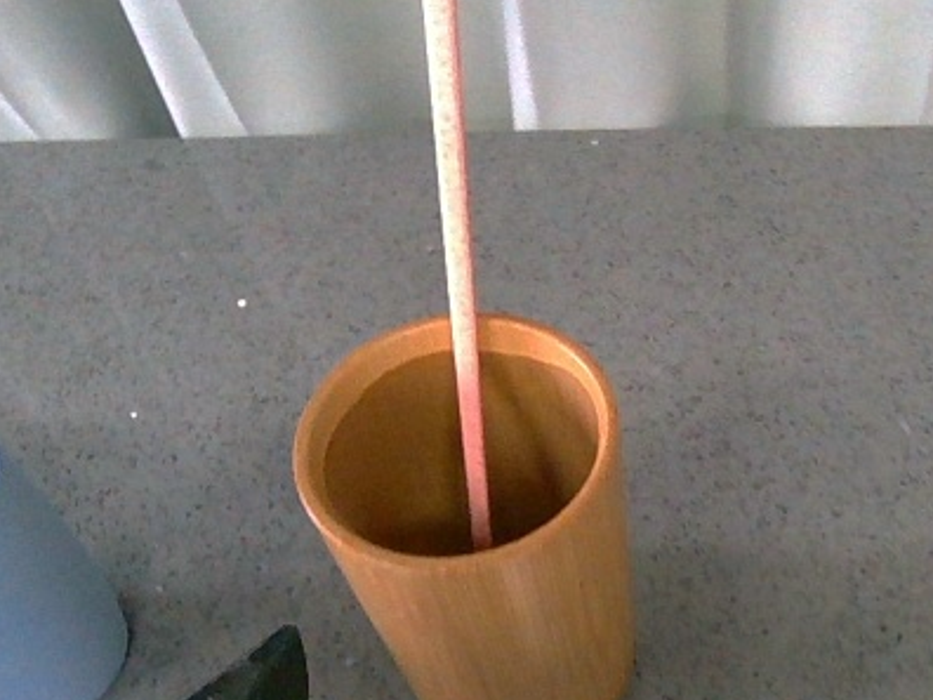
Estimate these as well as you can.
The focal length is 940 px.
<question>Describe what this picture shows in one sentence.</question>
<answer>A thin pinkish stick stands in a brown, wood-like cylindrical container on a speckled grey surface, with pale curtain-like folds behind it and part of a blue object at the left.</answer>
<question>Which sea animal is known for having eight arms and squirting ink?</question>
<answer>The octopus has eight arms and can squirt ink.</answer>
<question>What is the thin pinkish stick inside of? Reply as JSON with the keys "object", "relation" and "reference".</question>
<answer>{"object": "thin pinkish stick", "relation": "in", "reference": "brown cylindrical container"}</answer>
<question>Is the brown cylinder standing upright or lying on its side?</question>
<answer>The brown cylinder is standing upright.</answer>
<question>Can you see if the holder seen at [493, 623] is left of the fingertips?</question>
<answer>Yes.</answer>
